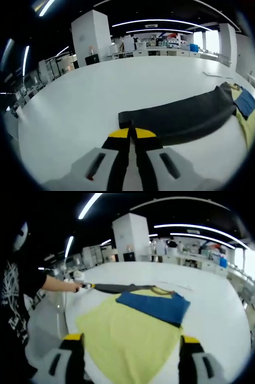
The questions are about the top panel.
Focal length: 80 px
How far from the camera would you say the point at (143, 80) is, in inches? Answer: 12.5 inches.
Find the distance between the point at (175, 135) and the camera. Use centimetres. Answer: Its depth is about 10.0 centimetres.
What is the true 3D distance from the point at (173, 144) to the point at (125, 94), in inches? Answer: I'd say 7.3 inches.
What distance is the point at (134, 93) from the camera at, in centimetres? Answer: Depth: 24.3 centimetres.
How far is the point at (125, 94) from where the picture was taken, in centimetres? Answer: It's roughly 24.8 centimetres from the lens.
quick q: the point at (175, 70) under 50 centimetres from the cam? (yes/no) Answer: Yes.
